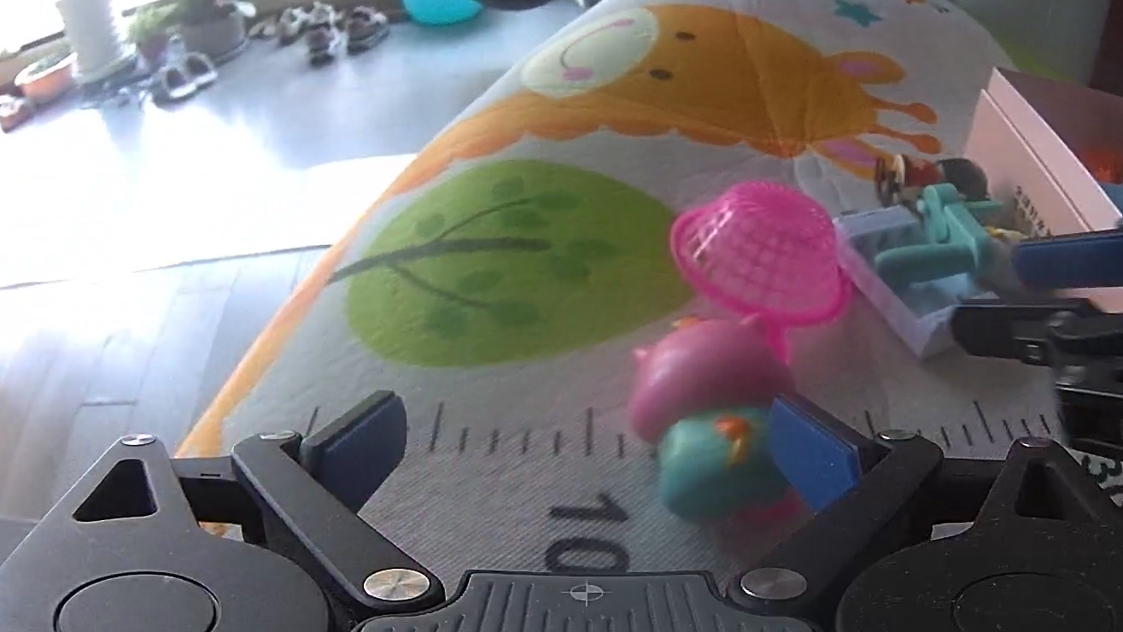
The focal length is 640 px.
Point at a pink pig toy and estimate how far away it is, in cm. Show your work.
Location: (708, 374)
Endpoints: (632, 393), (773, 348)
Apparent size = √((773 − 632)² + (393 − 348)²) = 148 px
Physical size ≈ 4.5 cm
Distance from the camera = focal length × physical size / apparent size = 640 × 4.5 / 148 = 19.5 cm
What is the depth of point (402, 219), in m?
0.313
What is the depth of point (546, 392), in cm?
21.8
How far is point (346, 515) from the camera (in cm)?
7.2
